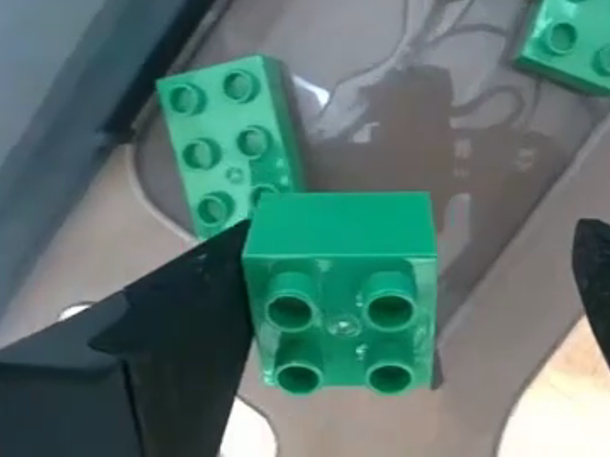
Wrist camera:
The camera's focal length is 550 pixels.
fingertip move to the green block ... Left by 2 cm, down by 0 cm and back by 2 cm
